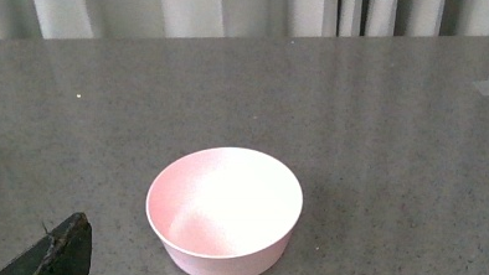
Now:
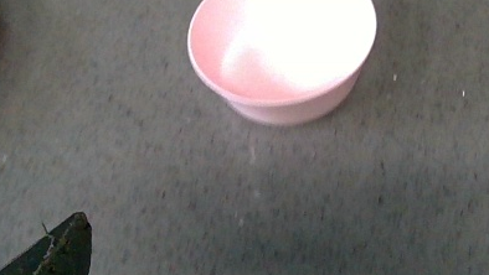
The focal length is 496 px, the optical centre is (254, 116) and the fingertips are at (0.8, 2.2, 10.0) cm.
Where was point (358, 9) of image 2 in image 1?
[287, 189]
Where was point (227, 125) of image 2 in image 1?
out of view
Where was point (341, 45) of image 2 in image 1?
[275, 213]
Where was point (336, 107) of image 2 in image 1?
[268, 270]
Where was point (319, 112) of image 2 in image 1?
[254, 273]
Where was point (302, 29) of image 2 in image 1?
[242, 199]
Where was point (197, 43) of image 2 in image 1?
[154, 206]
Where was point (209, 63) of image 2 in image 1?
[162, 223]
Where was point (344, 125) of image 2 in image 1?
out of view
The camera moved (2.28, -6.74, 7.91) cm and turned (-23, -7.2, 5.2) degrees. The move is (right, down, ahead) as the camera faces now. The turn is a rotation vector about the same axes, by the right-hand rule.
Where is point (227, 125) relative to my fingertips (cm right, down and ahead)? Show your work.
Same point in image 1: out of view, so can't triangulate
Depth by eye ≈ 32.1 cm
Right of the camera = (x − centre x) × depth ÷ focal length = (227 − 254) × 32.1 ÷ 496 = -1.7 cm
Down from the camera = (y − centre y) × depth ÷ focal length = (125 − 116) × 32.1 ÷ 496 = 0.6 cm
Offset = (right, down, depth) − fingertips = (-1.7, 0.6, 32.1) − (0.8, 2.2, 10.0) = (-2.5, -1.6, 22.1) cm
Between the fingers? no
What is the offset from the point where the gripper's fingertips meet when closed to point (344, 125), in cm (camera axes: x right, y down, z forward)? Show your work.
Same point in image 1: out of view, so can't triangulate
Depth by eye ≈ 30.7 cm
Right of the camera = (x − centre x) × depth ÷ focal length = (344 − 254) × 30.7 ÷ 496 = 5.6 cm
Down from the camera = (y − centre y) × depth ÷ focal length = (125 − 116) × 30.7 ÷ 496 = 0.6 cm
Offset = (right, down, depth) − fingertips = (5.6, 0.6, 30.7) − (0.8, 2.2, 10.0) = (4.8, -1.6, 20.7) cm
Between the fingers? no
